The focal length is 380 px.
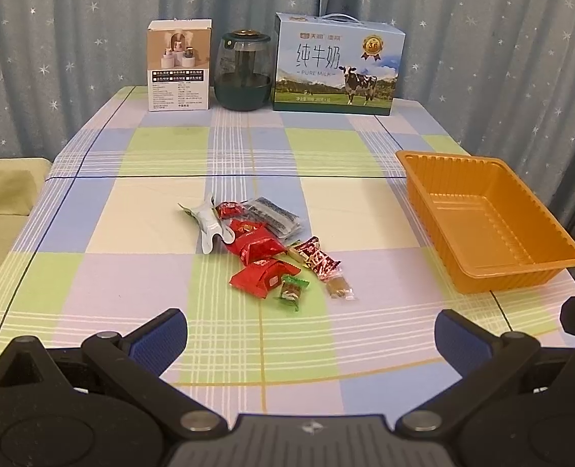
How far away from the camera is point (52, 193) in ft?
1.710

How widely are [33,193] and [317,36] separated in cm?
90.7

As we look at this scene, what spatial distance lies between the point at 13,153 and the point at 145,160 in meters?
0.815

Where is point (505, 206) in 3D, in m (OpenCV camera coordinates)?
(0.365, -0.044, 0.563)

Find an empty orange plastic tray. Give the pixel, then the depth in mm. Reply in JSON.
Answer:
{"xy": [488, 218], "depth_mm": 568}

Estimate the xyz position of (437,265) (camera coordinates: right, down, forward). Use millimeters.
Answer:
(197, 43, 473)

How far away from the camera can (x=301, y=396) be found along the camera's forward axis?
1.078 feet

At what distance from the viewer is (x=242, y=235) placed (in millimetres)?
450

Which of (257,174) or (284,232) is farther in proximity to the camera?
(257,174)

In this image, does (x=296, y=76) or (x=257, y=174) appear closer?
(x=257, y=174)

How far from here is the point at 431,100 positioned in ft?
3.433

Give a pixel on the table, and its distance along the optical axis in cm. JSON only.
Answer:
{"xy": [143, 224], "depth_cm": 49.2}

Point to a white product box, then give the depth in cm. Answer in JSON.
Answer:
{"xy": [179, 64], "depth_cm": 71.4}

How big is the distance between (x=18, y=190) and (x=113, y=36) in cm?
54.2

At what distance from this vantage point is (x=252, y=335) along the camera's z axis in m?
0.376

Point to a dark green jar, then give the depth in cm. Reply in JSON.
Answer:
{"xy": [242, 71], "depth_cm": 74.5}

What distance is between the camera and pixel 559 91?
1003 mm

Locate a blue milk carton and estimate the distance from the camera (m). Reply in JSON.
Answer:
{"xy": [336, 64], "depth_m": 0.755}

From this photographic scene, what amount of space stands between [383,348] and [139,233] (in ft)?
1.101

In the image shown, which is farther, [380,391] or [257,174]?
[257,174]

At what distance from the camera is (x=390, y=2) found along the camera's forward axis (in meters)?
0.848

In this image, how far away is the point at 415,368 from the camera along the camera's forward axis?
0.355m
